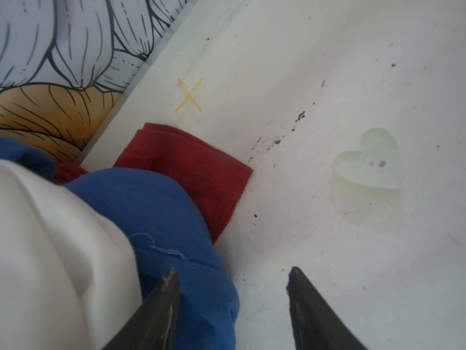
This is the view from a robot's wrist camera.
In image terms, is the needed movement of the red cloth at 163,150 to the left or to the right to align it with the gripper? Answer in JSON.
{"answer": "right"}

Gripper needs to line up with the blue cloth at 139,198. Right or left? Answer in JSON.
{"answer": "left"}

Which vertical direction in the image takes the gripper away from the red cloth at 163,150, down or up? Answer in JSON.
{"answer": "down"}

